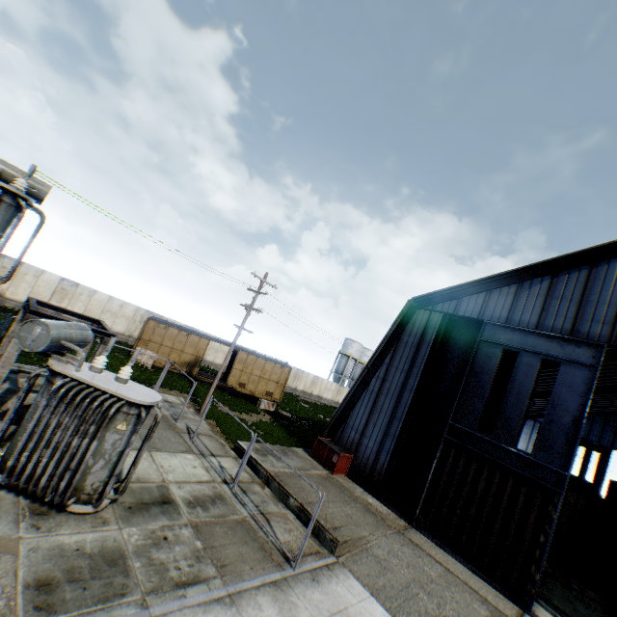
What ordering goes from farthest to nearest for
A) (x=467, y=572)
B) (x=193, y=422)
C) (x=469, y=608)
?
(x=193, y=422) > (x=467, y=572) > (x=469, y=608)

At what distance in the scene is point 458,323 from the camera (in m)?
17.4

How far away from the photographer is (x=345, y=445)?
18344mm

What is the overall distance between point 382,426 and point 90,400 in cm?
1446

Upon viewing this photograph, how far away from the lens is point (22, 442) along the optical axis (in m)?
6.99

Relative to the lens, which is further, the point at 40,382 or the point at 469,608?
the point at 40,382

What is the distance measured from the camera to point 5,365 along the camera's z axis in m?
9.06

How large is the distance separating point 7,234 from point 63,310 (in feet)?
11.8

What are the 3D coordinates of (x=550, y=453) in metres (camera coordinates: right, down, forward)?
(9.79, 5.86, 12.45)

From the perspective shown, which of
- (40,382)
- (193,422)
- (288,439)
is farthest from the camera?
(288,439)

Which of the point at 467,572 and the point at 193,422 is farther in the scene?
the point at 193,422

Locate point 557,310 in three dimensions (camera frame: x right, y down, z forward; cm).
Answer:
(1156, 11, 1430)

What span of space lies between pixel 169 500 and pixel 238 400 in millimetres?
16154

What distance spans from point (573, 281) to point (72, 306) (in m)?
33.8

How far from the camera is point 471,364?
1556 centimetres

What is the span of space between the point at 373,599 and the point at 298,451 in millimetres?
9103

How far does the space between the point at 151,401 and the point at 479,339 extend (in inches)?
591

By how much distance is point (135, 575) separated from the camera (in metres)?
6.56

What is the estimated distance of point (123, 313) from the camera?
92.5 ft

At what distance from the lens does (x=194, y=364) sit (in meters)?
25.5

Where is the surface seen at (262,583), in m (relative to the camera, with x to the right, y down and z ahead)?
(-1.16, 6.98, 7.83)

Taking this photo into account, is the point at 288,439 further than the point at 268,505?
Yes

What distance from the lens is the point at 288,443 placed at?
20516 millimetres
